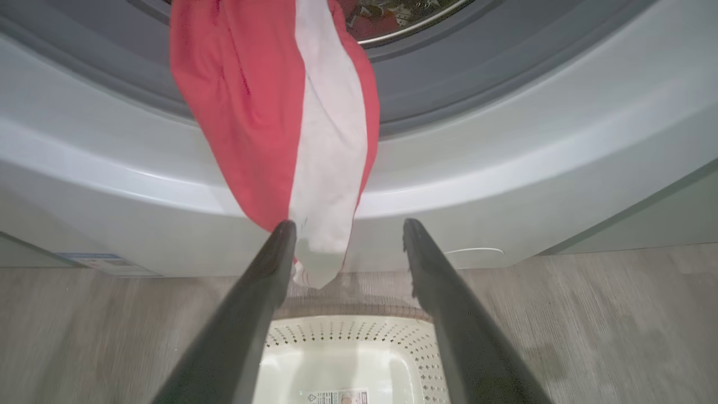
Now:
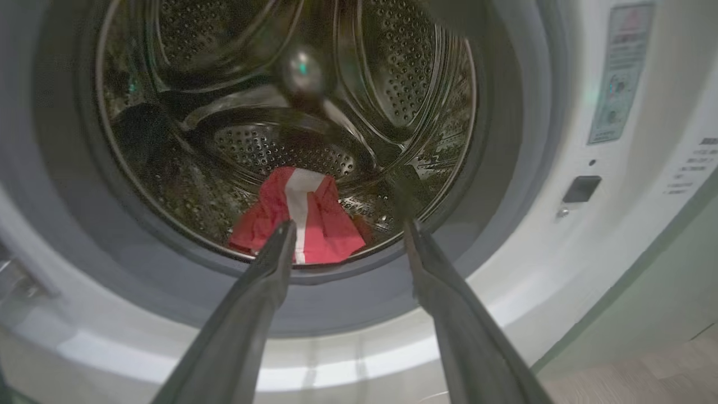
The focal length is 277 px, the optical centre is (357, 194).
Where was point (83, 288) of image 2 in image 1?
out of view
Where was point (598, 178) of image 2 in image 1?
out of view
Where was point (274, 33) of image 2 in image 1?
out of view
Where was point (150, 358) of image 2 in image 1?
[84, 155]
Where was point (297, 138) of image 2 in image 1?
out of view
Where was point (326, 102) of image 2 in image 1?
out of view
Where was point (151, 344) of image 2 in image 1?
[80, 132]
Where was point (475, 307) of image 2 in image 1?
on the gripper
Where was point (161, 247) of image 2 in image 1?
out of view
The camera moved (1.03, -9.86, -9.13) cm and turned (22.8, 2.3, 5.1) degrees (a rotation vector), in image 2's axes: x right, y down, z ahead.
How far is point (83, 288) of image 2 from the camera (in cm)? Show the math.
Same point in image 1: out of view, so can't triangulate
Estimated depth ≈ 19.7 cm
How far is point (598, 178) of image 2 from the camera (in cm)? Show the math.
Same point in image 1: out of view, so can't triangulate
Estimated depth ≈ 19.6 cm
